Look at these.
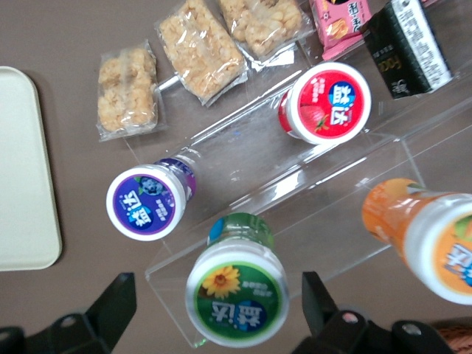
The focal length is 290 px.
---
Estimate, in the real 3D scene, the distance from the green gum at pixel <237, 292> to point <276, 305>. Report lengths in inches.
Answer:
0.8
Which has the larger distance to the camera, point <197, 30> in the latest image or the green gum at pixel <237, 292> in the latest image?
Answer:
point <197, 30> in the latest image
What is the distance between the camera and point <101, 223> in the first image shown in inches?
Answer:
15.2
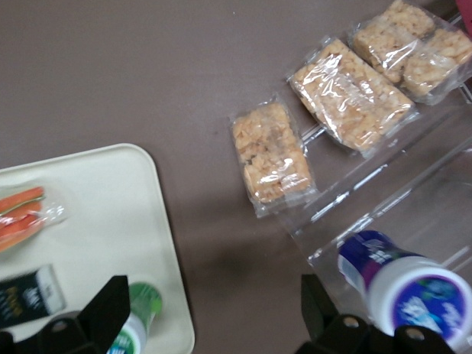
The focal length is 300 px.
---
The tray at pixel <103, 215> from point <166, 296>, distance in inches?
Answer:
4.8
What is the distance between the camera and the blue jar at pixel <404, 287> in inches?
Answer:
6.6
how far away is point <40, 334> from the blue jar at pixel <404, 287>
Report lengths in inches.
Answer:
7.0
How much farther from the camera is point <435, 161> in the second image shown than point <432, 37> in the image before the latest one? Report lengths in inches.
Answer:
4.8
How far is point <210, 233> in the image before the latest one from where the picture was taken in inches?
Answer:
8.4
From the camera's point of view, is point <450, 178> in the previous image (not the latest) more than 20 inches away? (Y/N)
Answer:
N
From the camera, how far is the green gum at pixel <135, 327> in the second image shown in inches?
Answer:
10.8
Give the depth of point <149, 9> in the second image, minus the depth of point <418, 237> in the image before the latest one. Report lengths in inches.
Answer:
7.0
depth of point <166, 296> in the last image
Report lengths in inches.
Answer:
13.8
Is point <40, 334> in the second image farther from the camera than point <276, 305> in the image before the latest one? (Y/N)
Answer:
N
